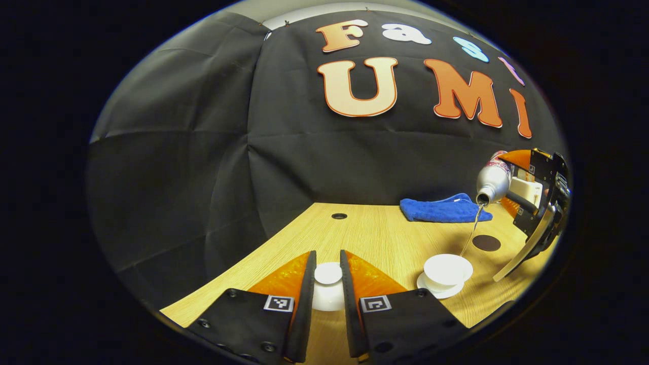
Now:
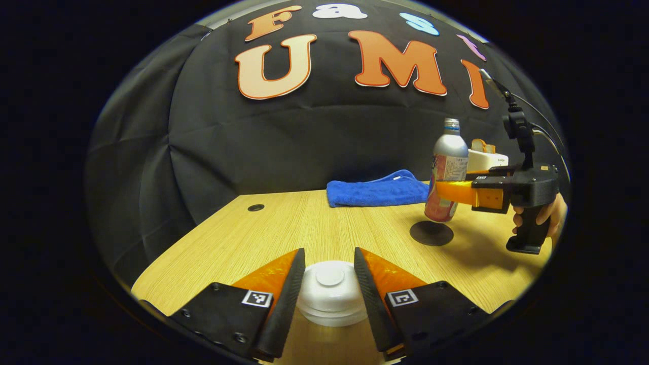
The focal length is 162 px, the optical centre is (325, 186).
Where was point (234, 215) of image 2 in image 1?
[320, 221]
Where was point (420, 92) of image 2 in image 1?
[482, 124]
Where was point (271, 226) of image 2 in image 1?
[363, 234]
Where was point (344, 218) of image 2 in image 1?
[423, 231]
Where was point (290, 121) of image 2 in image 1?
[378, 141]
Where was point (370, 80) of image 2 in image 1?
[446, 111]
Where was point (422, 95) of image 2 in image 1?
[483, 127]
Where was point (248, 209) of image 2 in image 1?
[332, 216]
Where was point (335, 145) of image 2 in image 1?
[414, 167]
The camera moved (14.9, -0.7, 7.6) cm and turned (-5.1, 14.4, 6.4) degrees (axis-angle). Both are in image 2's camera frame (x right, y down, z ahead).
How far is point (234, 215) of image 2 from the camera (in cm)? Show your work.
Same point in image 1: (320, 221)
Lens distortion: too large to triangulate
Depth ≈ 45.6 cm
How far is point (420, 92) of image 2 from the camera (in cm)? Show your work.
Same point in image 1: (482, 124)
Lens distortion: too large to triangulate
Depth ≈ 41.7 cm
